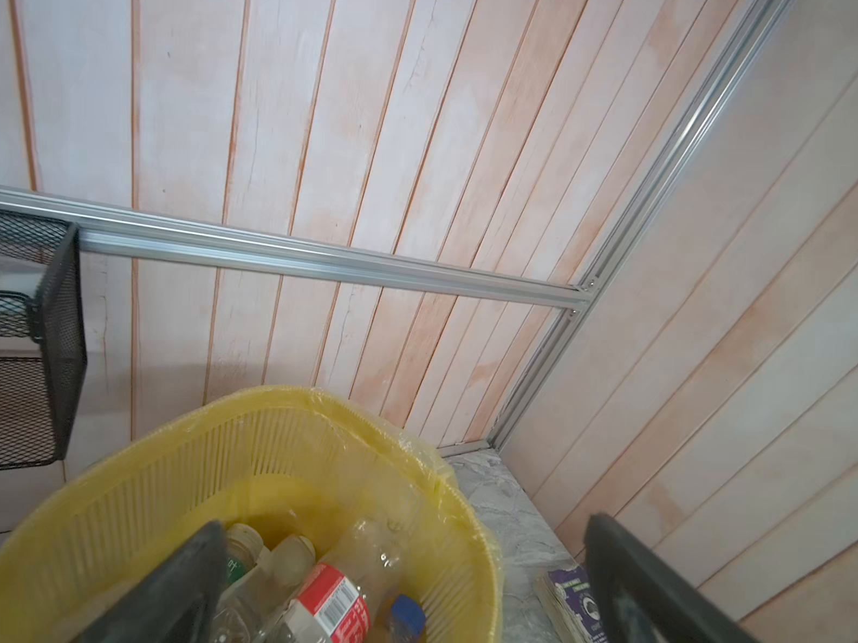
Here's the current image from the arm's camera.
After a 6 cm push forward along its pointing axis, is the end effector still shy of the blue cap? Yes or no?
yes

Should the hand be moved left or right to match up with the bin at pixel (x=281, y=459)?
Confirmed: left.

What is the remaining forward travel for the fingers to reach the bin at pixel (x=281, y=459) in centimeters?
Looks like 20.3 cm.

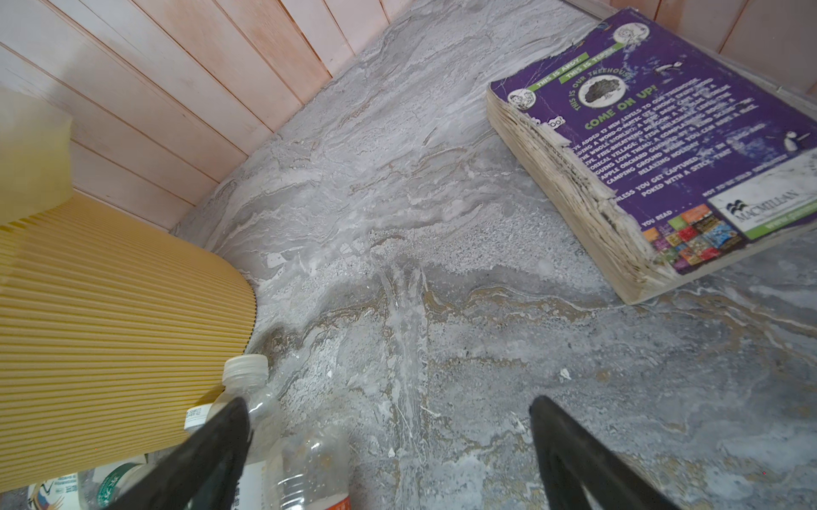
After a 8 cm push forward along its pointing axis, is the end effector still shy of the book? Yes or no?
yes

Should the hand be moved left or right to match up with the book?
Confirmed: right.

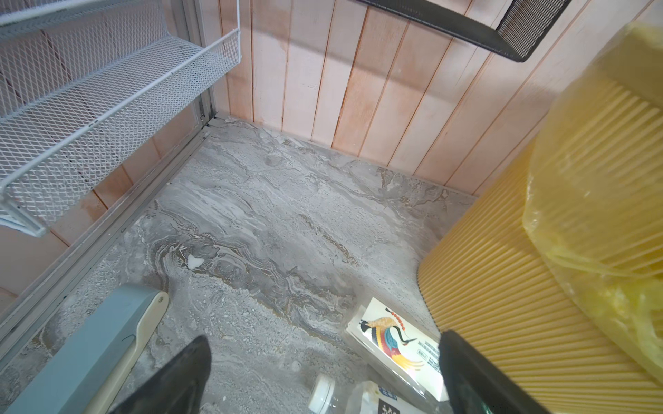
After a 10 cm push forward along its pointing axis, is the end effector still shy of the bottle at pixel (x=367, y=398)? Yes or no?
no

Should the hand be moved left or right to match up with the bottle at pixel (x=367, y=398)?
Confirmed: right.

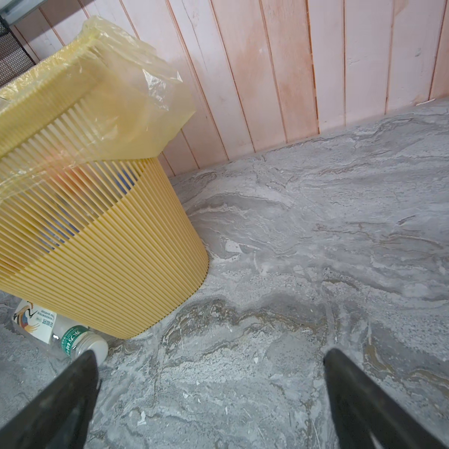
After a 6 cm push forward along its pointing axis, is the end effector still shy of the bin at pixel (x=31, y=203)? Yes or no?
yes

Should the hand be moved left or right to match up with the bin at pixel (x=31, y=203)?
Confirmed: left.

